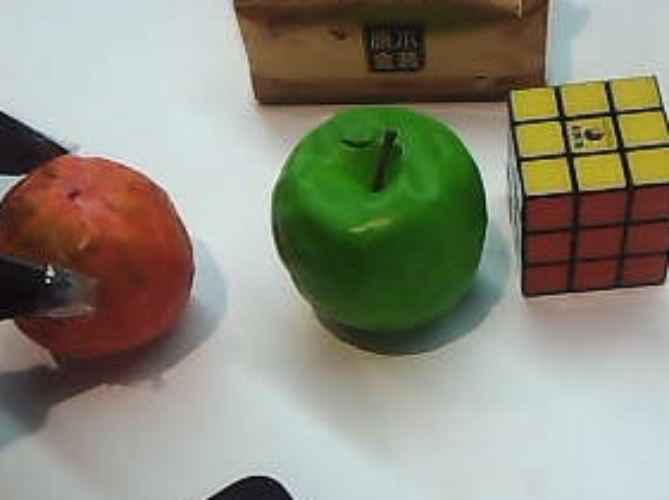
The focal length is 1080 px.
Operator: The apple at column 382, row 191 width?
Robot: Approx. 7.7 cm
Operator: Using depth, how far is the apple at column 382, row 191 from the cube at column 594, row 179?
Robot: Approx. 7.6 cm
